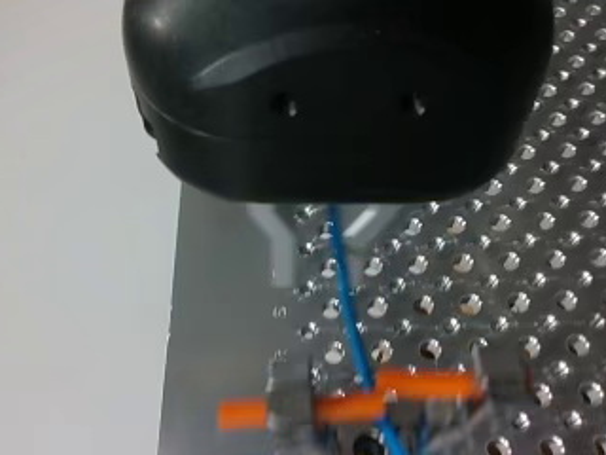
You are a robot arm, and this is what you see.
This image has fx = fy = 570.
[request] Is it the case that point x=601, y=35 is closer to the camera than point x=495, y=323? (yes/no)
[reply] no
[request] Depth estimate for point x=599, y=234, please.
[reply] about 270 mm
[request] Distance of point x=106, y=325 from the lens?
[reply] about 255 mm
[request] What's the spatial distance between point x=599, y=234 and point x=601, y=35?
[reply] about 133 mm
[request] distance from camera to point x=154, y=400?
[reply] about 237 mm
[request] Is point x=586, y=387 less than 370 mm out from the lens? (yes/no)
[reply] yes
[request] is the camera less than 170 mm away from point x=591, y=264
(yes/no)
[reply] no
